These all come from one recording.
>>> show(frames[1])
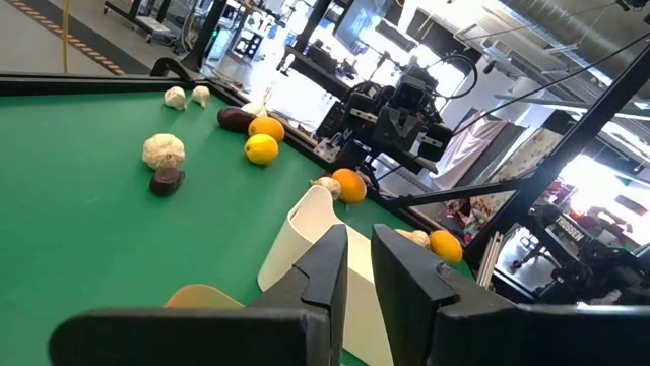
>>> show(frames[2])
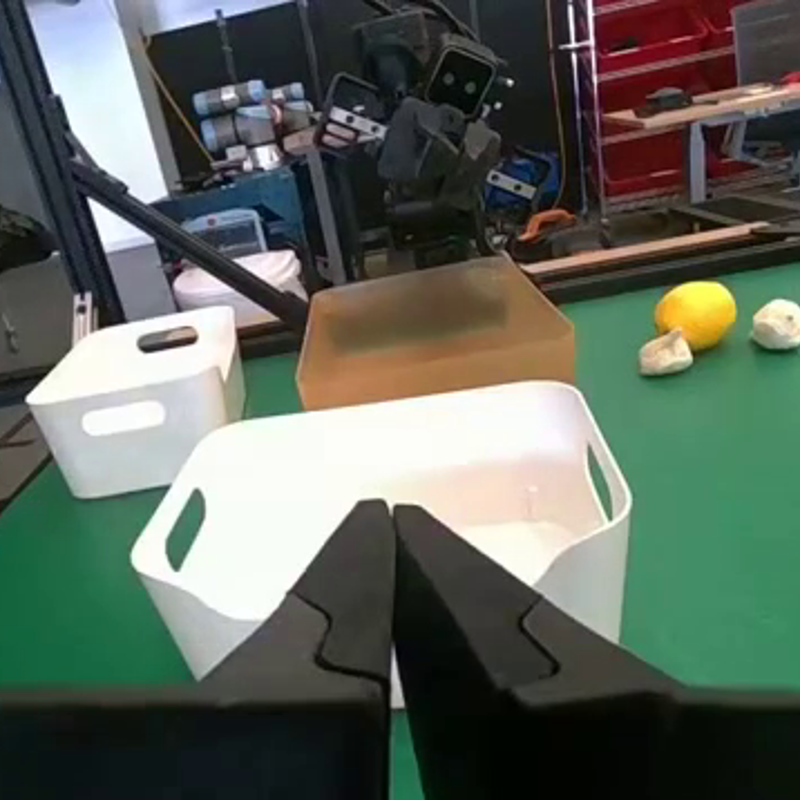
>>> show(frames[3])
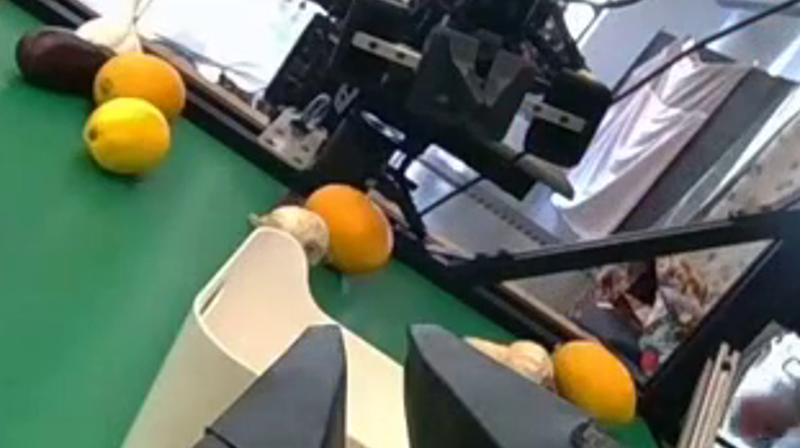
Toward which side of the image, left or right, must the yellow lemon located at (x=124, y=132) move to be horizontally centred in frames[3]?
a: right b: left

a

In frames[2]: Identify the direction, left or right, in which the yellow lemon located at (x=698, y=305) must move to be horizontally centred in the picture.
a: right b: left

b

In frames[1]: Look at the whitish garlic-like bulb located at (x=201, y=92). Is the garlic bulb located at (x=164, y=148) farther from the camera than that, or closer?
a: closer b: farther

a

